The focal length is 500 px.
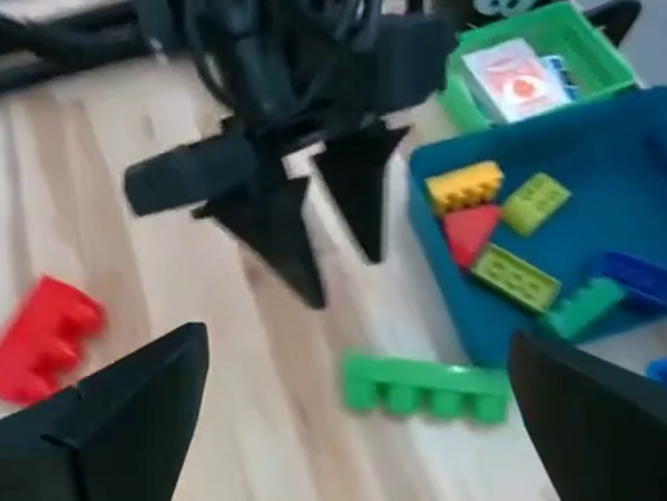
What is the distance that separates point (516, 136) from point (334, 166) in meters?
0.225

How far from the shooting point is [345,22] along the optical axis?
0.204 meters

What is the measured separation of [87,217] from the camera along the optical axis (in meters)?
0.454

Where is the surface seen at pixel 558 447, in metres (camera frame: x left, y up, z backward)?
(-0.040, -0.035, -0.089)

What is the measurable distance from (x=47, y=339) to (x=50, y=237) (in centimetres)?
11.5

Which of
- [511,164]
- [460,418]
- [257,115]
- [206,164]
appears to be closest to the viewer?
[206,164]

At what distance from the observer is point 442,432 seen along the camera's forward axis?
380mm

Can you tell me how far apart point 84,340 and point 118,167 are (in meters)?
0.172

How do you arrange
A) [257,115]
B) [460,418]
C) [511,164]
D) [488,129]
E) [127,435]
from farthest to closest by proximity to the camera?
[511,164] > [488,129] > [460,418] > [257,115] > [127,435]

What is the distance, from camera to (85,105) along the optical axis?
20.07 inches

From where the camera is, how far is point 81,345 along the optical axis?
395 millimetres

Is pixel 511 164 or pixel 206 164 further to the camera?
pixel 511 164

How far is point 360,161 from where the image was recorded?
0.283m

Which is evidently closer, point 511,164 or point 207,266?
point 207,266

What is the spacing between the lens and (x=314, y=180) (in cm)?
47.2

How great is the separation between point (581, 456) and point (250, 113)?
19.1 cm

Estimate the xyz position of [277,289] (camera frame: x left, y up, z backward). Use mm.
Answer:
(49, -34, -427)

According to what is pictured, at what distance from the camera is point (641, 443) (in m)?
0.070

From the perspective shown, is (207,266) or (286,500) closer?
(286,500)

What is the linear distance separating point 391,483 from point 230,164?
0.909ft

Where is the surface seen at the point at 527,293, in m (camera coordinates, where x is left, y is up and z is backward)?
(-0.156, -0.035, -0.412)

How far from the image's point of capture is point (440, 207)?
17.09 inches

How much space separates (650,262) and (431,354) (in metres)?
0.193
